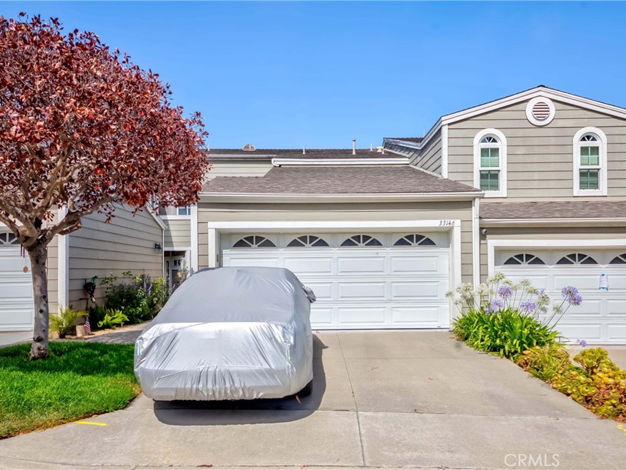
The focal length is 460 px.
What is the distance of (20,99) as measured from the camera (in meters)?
5.79

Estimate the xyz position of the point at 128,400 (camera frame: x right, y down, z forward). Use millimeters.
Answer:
(-2170, 1941, 5455)

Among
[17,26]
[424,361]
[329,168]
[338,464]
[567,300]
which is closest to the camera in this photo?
[338,464]

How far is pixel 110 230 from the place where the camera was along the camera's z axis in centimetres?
1201

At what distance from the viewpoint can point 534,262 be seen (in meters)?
9.80

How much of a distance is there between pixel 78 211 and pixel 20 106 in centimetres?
186

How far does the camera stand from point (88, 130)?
5759 mm

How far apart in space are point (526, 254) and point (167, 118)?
25.3ft

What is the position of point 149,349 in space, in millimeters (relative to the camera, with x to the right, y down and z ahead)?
(-1646, 1156, 4688)

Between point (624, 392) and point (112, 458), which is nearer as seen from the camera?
point (112, 458)

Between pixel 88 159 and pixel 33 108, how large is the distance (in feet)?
2.87

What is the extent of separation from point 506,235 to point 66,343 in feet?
28.9

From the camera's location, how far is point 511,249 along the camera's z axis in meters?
9.79

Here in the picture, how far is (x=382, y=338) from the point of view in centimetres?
890

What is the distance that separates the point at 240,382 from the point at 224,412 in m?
0.77

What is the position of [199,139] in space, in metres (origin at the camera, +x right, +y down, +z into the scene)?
(-1.79, -1.50, 7.31)

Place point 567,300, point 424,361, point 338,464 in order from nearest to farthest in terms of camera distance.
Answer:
point 338,464
point 424,361
point 567,300

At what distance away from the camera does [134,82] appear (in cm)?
639

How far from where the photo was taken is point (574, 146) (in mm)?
11105

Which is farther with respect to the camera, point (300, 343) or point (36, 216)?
point (36, 216)

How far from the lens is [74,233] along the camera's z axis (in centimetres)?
1028

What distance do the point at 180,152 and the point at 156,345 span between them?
3347 mm

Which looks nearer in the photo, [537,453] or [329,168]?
[537,453]
